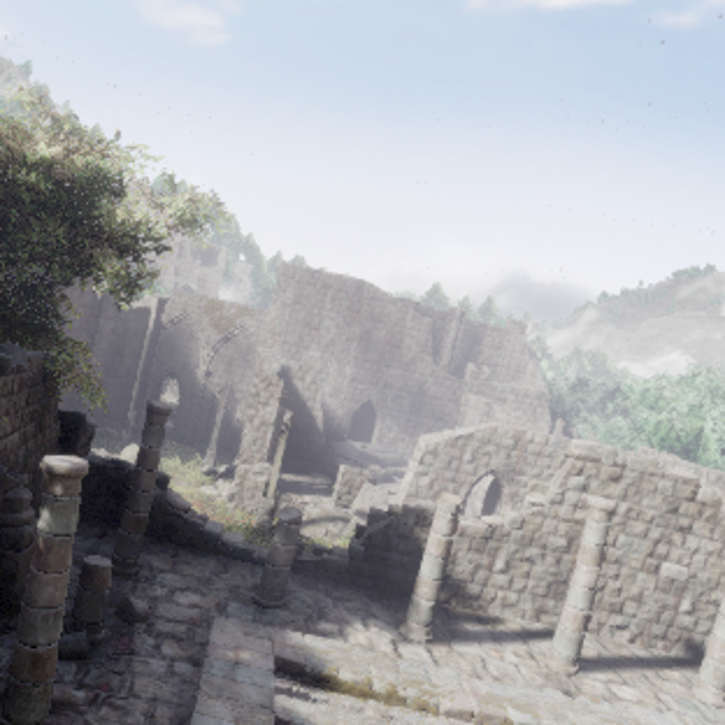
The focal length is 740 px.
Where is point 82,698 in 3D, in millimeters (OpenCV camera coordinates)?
(-4408, 5261, 11295)

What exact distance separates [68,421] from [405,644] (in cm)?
980

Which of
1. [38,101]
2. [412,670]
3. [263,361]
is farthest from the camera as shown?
[263,361]

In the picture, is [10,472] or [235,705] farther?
[10,472]

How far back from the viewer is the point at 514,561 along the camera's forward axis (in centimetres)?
2017

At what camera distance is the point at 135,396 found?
158 ft

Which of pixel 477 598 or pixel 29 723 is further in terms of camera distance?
pixel 477 598

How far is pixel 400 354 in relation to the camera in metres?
51.8

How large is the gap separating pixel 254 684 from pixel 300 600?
5233mm

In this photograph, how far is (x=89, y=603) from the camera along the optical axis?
42.7 ft

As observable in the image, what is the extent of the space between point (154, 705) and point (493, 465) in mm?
22469

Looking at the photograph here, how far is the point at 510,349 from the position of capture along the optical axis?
61.5 meters

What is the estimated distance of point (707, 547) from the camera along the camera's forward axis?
20682mm

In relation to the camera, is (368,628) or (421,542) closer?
(368,628)

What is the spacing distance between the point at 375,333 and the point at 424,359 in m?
3.82

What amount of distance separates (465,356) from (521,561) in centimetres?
4243

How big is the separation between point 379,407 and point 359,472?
16006mm

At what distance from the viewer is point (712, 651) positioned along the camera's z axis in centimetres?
1813

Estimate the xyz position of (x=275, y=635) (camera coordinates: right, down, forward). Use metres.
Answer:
(-1.79, 5.44, 14.77)

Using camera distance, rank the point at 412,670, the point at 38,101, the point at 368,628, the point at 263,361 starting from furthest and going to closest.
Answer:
the point at 263,361, the point at 38,101, the point at 368,628, the point at 412,670

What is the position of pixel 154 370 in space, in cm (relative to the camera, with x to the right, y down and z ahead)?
(-1419, 60, 4895)

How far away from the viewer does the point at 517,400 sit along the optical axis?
53.0 m

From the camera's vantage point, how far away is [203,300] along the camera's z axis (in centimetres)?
4908
